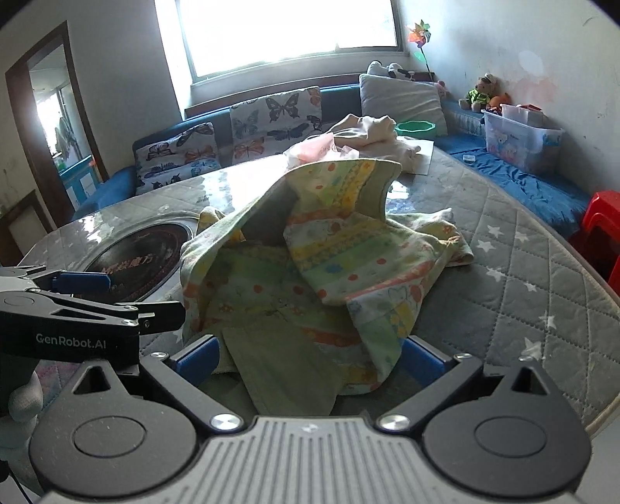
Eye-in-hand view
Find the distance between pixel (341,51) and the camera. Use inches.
Its depth is about 85.4 in.

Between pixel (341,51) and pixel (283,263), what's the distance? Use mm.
Estimated: 2829 mm.

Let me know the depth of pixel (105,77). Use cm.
About 138.6 cm from the camera.

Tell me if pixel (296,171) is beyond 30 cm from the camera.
No.

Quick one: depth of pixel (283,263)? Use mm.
I'd say 267 mm.

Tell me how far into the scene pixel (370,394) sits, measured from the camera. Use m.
Its depth is about 0.182 m.

